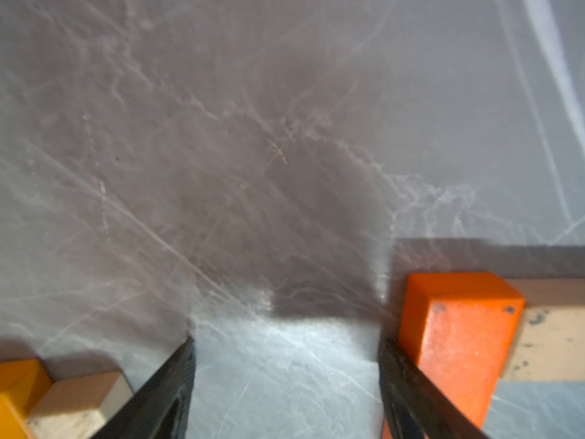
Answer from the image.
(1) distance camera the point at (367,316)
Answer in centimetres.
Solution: 9.2
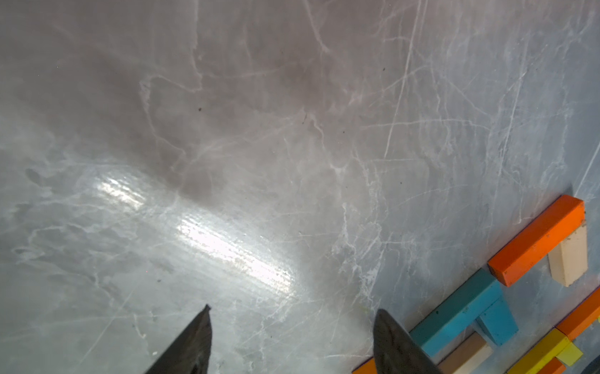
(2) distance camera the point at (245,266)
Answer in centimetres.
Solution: 14.4
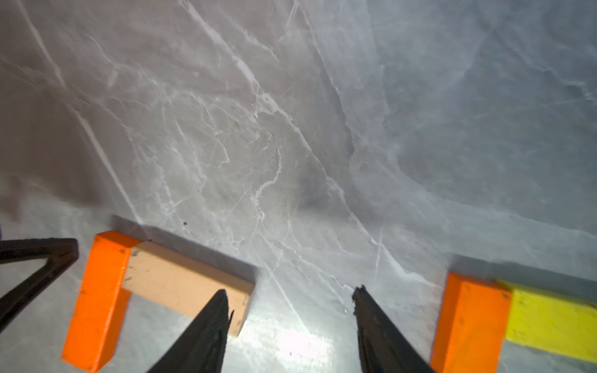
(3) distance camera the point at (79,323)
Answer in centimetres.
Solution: 15.0
